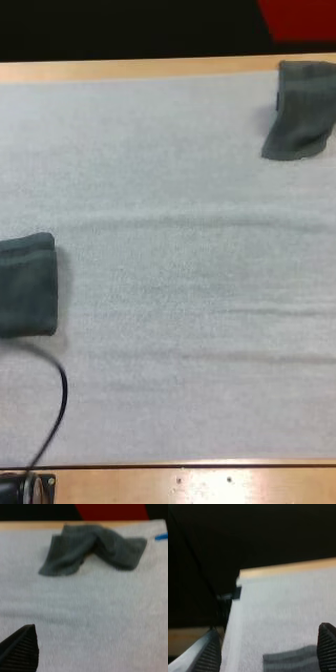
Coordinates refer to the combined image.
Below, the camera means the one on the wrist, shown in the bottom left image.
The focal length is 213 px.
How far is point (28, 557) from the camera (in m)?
0.593
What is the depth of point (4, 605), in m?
0.511
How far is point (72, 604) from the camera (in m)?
0.505
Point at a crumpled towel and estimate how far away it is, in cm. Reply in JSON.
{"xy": [90, 547], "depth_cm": 55.8}
